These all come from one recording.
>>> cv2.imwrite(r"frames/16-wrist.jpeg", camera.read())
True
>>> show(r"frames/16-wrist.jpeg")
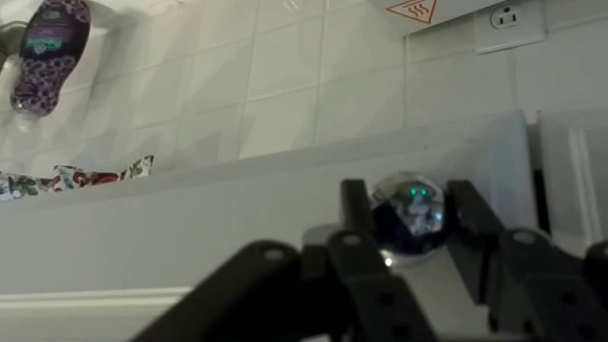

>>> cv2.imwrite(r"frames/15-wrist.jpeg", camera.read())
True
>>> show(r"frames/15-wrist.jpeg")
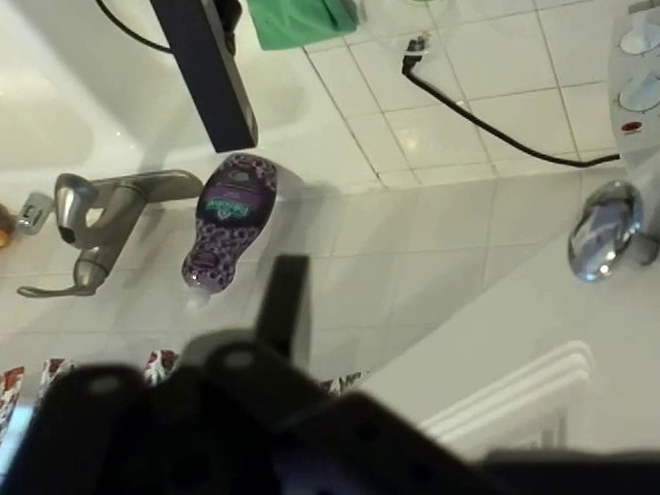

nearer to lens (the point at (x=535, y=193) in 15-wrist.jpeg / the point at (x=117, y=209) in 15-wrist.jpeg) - the point at (x=535, y=193) in 15-wrist.jpeg
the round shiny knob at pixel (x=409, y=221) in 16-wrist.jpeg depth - 17.0 cm
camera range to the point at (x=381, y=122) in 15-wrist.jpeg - 97.9 cm
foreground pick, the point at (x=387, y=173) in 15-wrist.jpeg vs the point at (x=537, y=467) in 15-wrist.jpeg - the point at (x=537, y=467) in 15-wrist.jpeg
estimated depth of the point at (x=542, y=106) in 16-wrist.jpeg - 51.5 cm
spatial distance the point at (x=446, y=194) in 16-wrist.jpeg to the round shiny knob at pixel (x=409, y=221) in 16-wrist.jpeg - 1.5 cm
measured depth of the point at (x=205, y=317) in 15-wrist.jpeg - 110.0 cm
